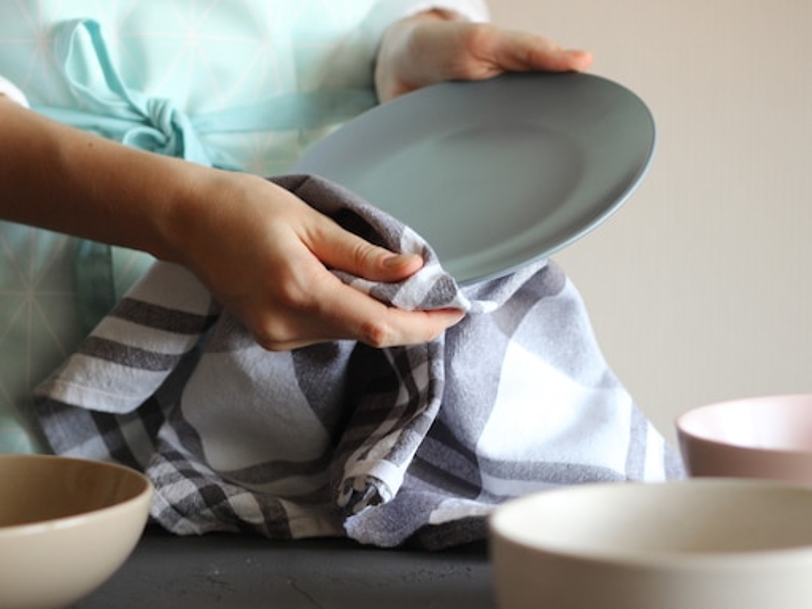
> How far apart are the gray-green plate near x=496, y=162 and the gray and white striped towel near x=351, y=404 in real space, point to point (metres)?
0.22 meters
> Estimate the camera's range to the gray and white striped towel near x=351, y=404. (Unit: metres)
1.31 meters
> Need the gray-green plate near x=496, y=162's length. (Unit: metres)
0.25 meters
